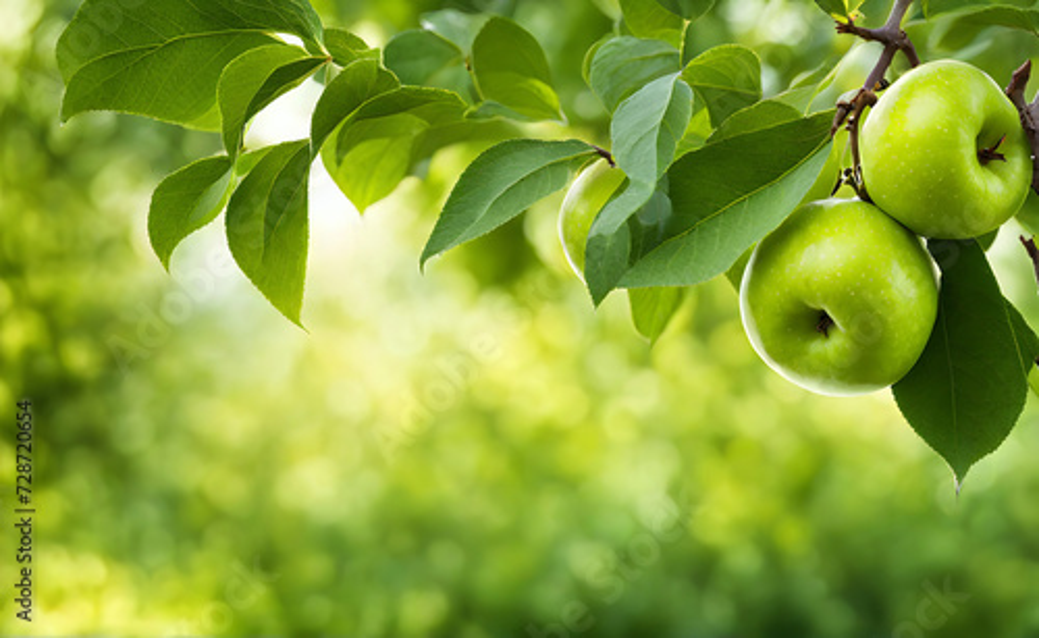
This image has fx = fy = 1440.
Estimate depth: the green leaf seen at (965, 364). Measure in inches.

It's about 22.2 inches away.

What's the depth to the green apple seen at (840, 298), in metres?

Estimated at 0.557 metres.

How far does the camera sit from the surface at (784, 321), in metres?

0.571 metres from the camera.

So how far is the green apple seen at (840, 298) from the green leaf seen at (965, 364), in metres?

Somewhere around 0.057 metres.

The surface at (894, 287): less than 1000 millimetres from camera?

yep

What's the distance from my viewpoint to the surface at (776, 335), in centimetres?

That's 57.6 centimetres.

